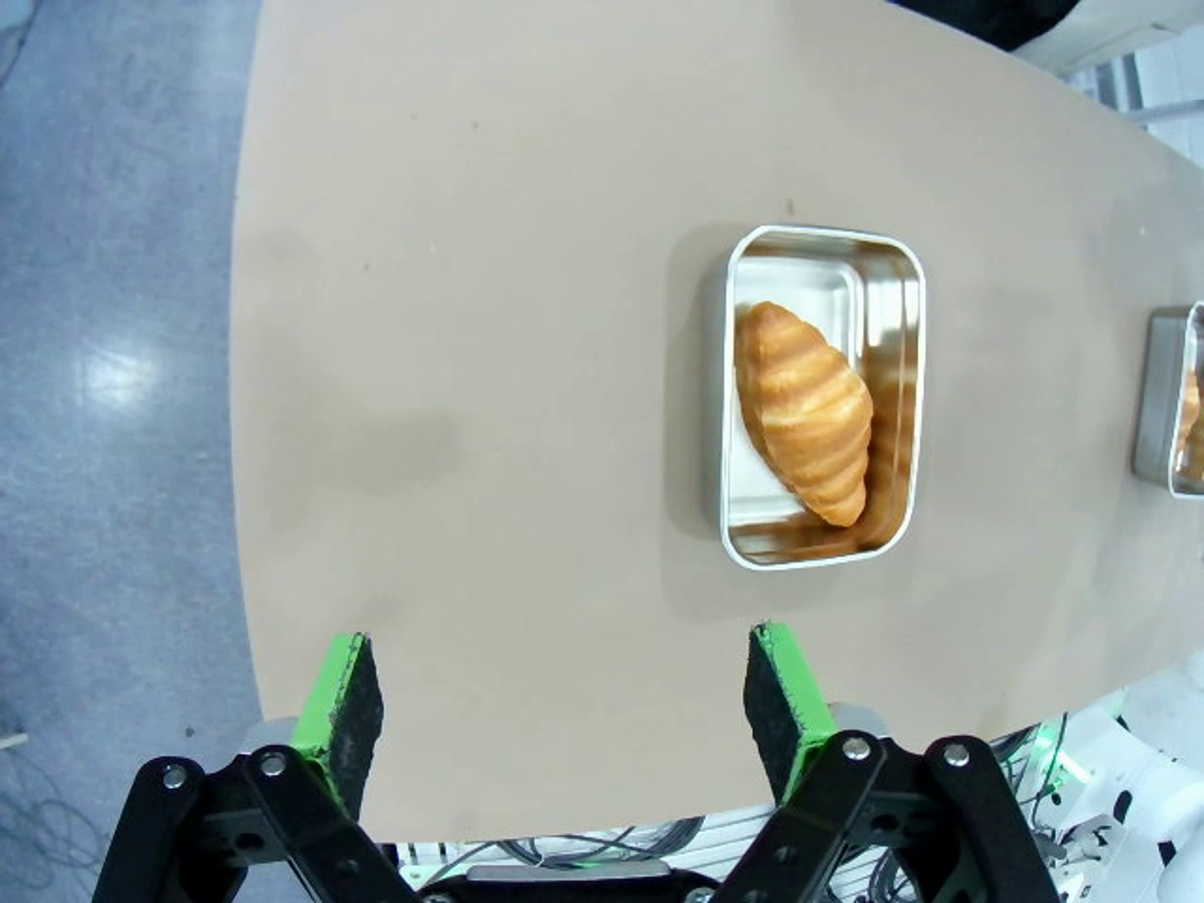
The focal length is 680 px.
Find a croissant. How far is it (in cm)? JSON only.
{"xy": [804, 403], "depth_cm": 36.4}
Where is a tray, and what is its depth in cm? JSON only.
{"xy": [855, 283], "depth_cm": 40.3}
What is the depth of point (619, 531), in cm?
40.7
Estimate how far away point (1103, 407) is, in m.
0.483
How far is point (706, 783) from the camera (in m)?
0.462
